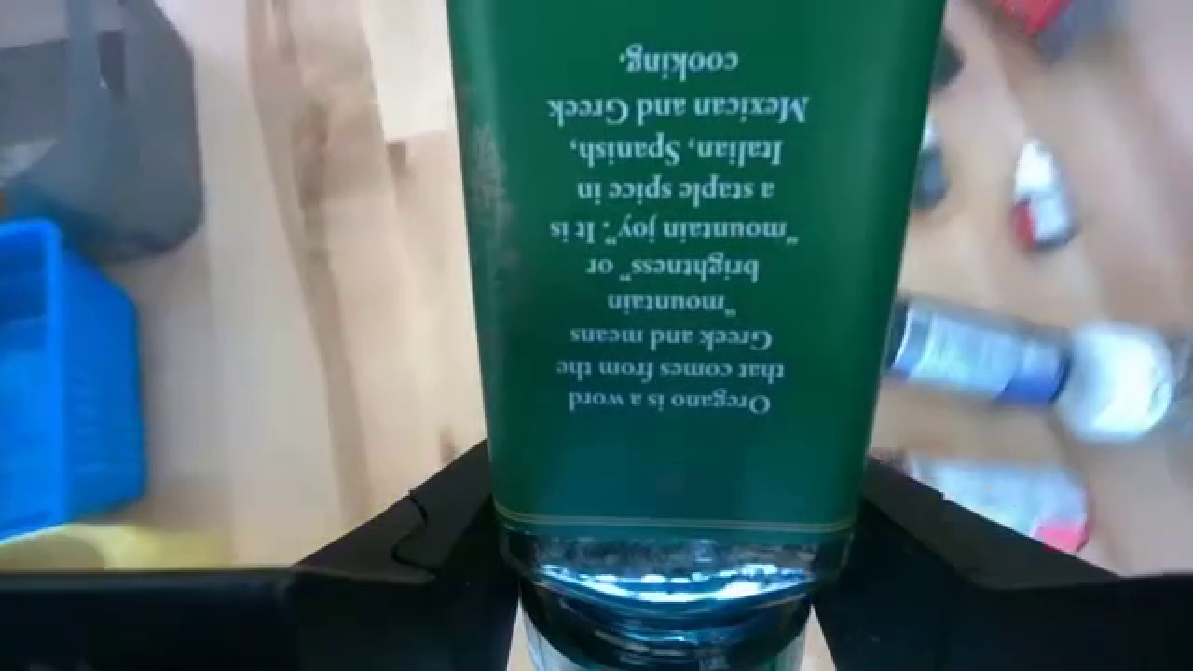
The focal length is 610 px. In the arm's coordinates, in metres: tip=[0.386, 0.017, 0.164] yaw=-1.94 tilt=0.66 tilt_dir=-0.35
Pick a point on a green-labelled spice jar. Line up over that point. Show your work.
Green-labelled spice jar: at (681, 261)
Going straight down, the gripper lands at: (657, 446)
Gap right in the picture: about -0.001 m
Gap up in the picture: about 0.010 m
Picture right, in the arm's axes = (cos(yaw), sin(yaw)) = (cos(-1.94), sin(-1.94)) = (-0.361, -0.933)
Picture up, in the arm's axes = (-sin(yaw), cos(yaw)) = (0.933, -0.361)
Move = gap right * picture right + gap up * picture up = -0.001 * (-0.361, -0.933) + 0.010 * (0.933, -0.361) = (0.010, -0.003) m
Target = tip + move = (0.386, 0.017) + (0.010, -0.003) = (0.396, 0.014) m
Length of the move = sqrt(0.010^2 + (-0.003)^2) = 0.010 m
Lined up already (within 0.02 m)? 0.010 < 0.02, so yes
